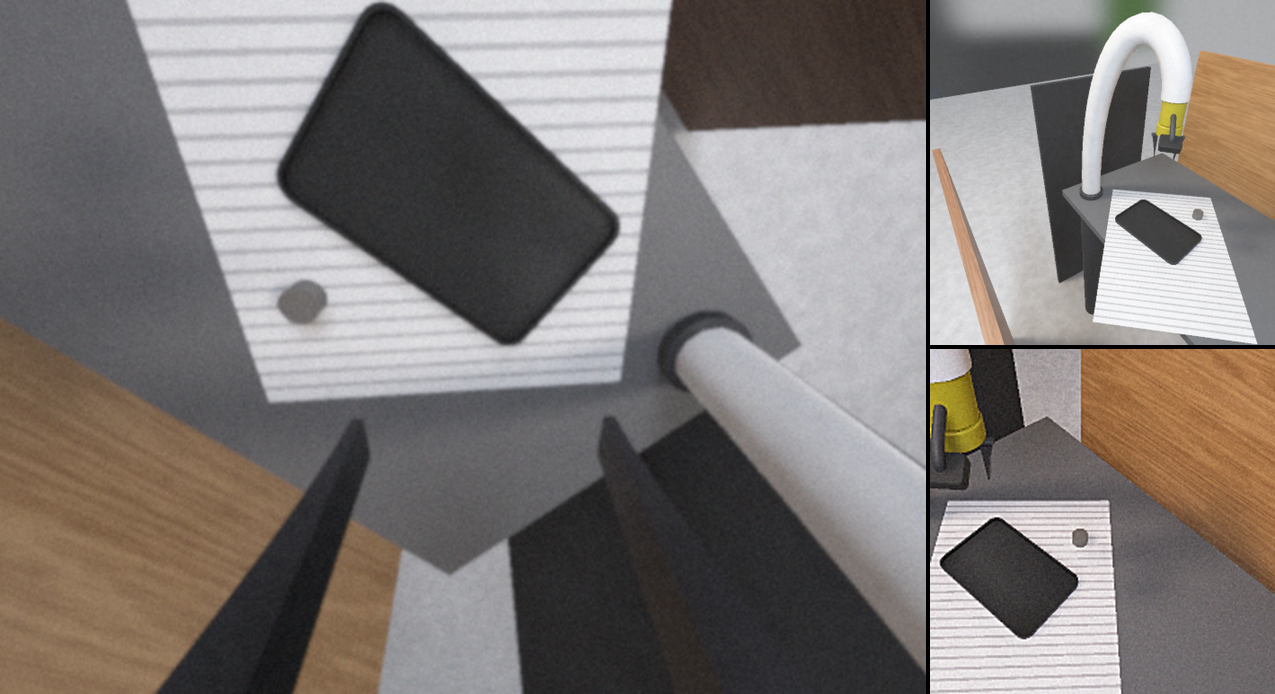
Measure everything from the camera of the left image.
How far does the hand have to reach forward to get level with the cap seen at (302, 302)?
Around 0.235 m to go.
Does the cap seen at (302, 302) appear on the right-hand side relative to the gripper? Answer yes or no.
No
